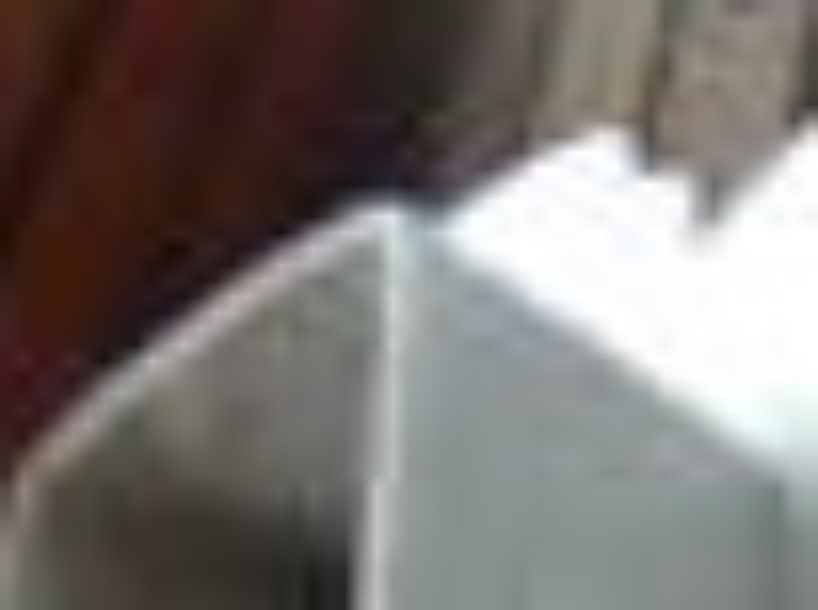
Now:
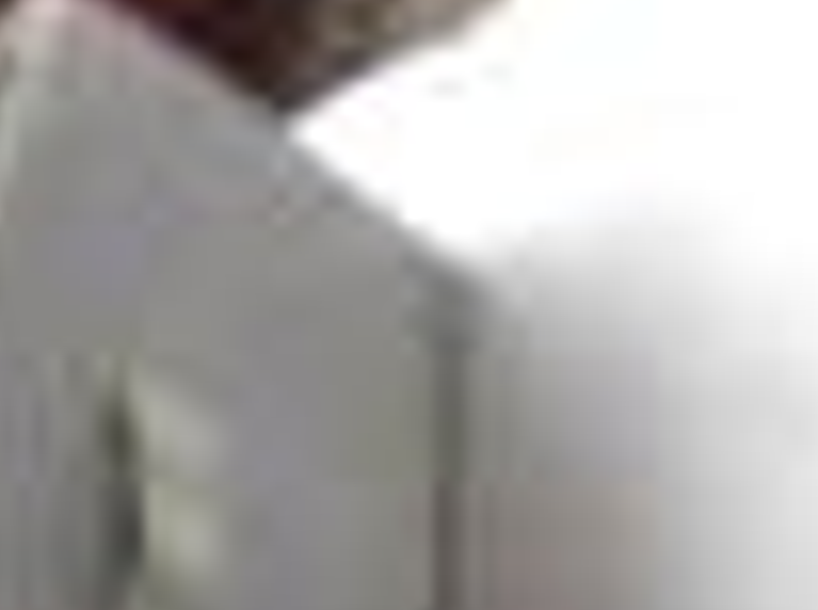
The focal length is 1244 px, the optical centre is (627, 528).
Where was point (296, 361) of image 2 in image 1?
out of view
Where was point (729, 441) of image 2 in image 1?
out of view
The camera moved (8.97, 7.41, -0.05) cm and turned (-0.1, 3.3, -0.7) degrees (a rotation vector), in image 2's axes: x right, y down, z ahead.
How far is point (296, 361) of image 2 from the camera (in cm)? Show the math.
In image 1: out of view, so can't triangulate
Estimated depth ~ 37.7 cm
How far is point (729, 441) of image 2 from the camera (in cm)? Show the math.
In image 1: out of view, so can't triangulate
Estimated depth ~ 36.2 cm
